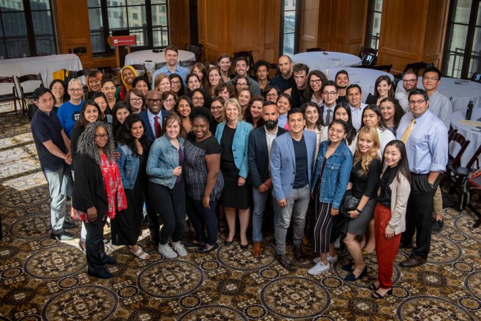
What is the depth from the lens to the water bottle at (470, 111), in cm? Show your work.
Opposite edges: (471, 100), (467, 120)
True size across the view ≈ 28.9 cm
Size in the image = √((471 − 467)² + (120 − 100)²) = 20 px
Focal length ≈ 490 px
Distance = focal length × true size / size in the image = 490 × 28.9 / 20 = 708.0 cm
